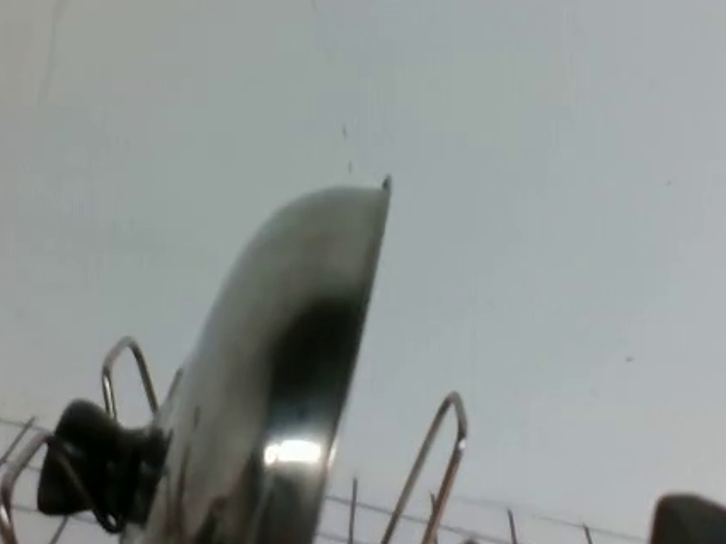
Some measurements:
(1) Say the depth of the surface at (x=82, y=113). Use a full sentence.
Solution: The z-distance from the camera to the surface at (x=82, y=113) is 53.3 cm.
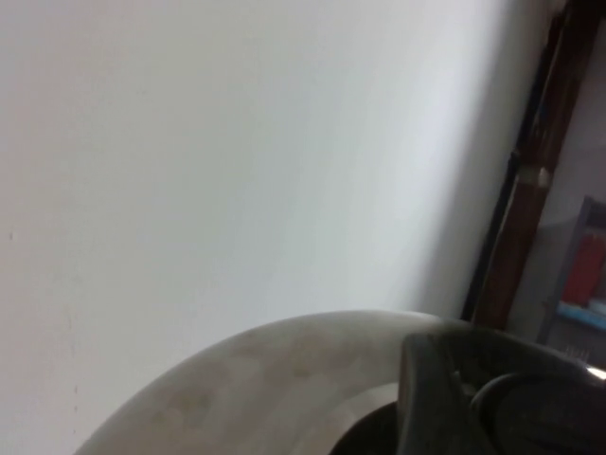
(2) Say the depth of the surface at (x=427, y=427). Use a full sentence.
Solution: The z-distance from the camera to the surface at (x=427, y=427) is 7.8 cm.
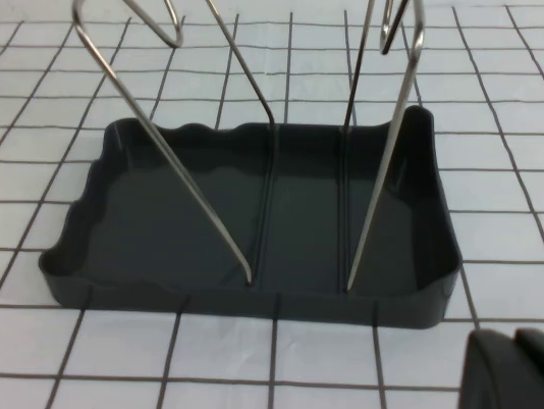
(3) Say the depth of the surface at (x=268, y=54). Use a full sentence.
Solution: The z-distance from the camera to the surface at (x=268, y=54) is 51.3 cm.
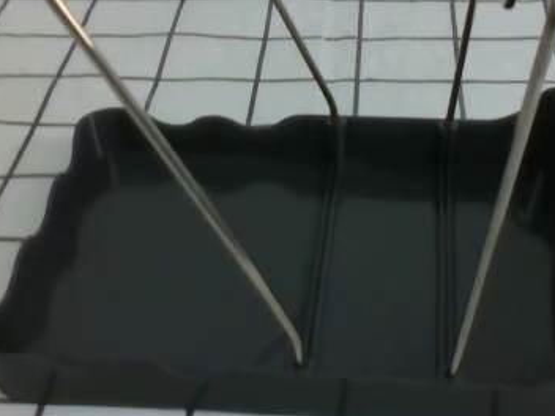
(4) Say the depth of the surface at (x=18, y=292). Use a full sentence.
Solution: The z-distance from the camera to the surface at (x=18, y=292) is 35.0 cm.
